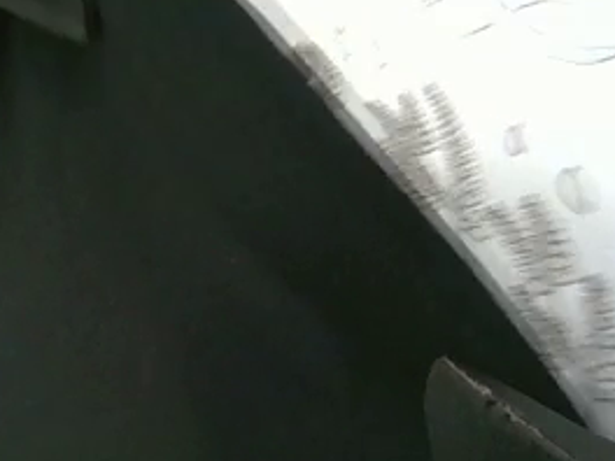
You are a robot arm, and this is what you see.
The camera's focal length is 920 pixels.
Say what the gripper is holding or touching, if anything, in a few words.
Nothing that can be seen

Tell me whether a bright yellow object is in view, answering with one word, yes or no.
No

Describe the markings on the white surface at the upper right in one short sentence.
It has grey, scribble-like clusters of short lines along its edge, with a few small rounded shapes and thin lines.

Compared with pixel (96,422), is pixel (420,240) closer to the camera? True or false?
True

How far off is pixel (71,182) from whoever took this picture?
About 0.238 metres

